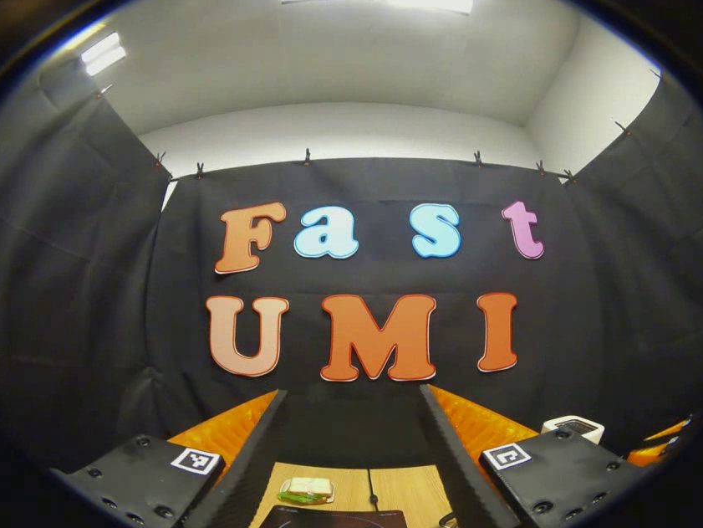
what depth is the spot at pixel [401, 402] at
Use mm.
726 mm.
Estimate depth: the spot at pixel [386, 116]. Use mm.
2172 mm.
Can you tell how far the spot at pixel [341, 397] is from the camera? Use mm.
742 mm.
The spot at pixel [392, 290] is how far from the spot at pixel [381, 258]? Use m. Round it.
0.13 m.
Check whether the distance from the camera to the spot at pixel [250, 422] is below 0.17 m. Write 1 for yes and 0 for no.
1
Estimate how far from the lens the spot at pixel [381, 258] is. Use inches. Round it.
35 in.
